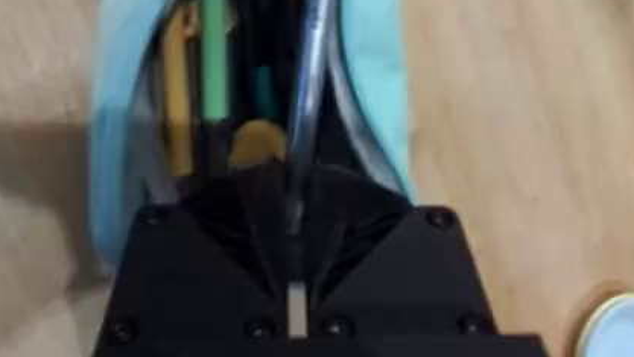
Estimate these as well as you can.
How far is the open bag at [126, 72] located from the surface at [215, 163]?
6.8 centimetres
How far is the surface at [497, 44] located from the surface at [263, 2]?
16.0 centimetres
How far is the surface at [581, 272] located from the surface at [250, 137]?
24.7 centimetres
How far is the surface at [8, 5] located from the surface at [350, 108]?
14.5 centimetres
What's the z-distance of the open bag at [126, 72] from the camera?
16.7 centimetres
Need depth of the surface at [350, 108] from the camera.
19.5 centimetres
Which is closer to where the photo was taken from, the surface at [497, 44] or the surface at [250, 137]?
The surface at [250, 137]
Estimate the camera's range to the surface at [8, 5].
21.4 centimetres
